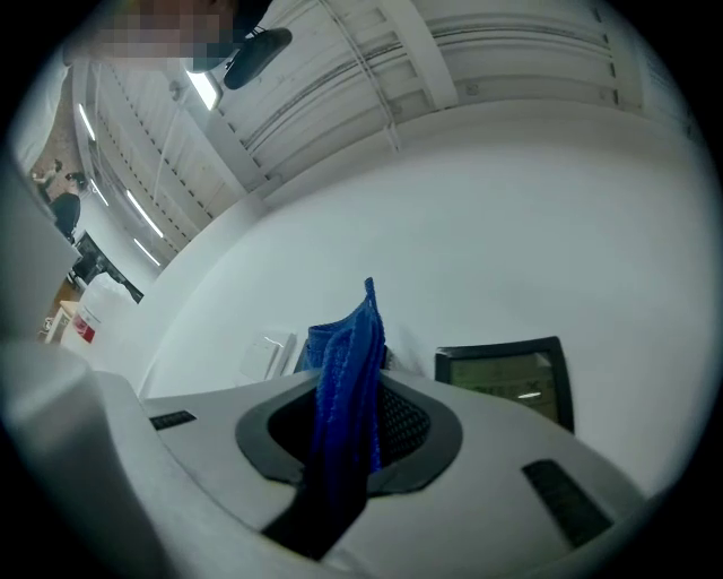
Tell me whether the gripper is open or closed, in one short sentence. It looks closed on the blue material, though the jaws are hard to make out.
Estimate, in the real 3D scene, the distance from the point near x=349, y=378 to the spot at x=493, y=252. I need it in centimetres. It comes to 17.0 cm.
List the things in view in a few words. Blue fabric-like item, dark-framed display, white wall, ceiling lights, grey equipment, white bag-like item.
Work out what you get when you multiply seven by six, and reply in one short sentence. Seven times six is forty-two.
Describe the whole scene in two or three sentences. A wide, round fisheye view looks past pale grey equipment toward a plain white wall and a white beamed ceiling with strip lights. Blue fabric-like material rises in the middle, near a dark-framed display mounted on the wall. On the left, a more cluttered part of the room can be seen, and a blurred-out patch covers part of the top edge.
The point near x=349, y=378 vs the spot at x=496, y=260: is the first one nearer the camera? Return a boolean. True
